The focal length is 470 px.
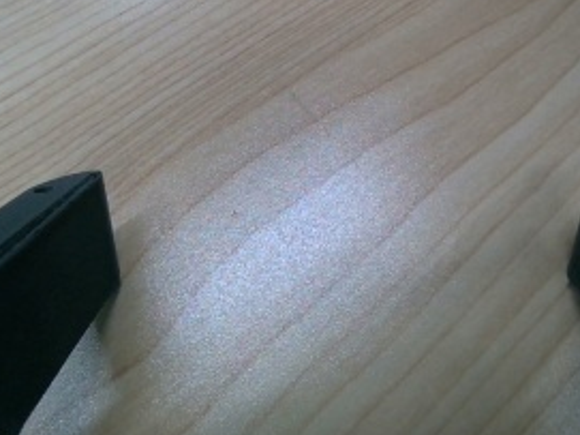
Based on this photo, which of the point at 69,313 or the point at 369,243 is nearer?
the point at 69,313

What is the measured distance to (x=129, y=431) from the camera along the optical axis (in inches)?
3.45

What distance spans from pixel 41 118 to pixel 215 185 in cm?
4.5

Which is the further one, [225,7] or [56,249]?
[225,7]

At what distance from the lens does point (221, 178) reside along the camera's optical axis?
105mm

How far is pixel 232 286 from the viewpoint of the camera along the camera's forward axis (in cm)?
9.6

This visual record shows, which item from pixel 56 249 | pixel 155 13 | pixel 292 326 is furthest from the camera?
pixel 155 13

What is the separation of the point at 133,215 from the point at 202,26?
0.053m

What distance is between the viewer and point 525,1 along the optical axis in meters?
0.121

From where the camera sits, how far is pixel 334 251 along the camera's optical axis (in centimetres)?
9.8

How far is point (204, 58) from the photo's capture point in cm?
11.7

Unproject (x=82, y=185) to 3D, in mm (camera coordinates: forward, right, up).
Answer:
(77, -34, 5)

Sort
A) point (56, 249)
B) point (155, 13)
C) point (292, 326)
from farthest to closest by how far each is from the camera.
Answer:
point (155, 13) → point (292, 326) → point (56, 249)

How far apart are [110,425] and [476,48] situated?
11.8cm

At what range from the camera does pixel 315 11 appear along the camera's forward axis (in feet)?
0.398

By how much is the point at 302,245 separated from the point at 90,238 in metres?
0.041

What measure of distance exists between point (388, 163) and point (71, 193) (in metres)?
0.065

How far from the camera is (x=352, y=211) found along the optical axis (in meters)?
0.101

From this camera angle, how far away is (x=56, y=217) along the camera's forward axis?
69 millimetres

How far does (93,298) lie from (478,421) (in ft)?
0.238

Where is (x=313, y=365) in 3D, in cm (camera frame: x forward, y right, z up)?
(9.0, 0.5, -2.8)

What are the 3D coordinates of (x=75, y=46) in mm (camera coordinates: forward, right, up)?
(119, -54, 43)
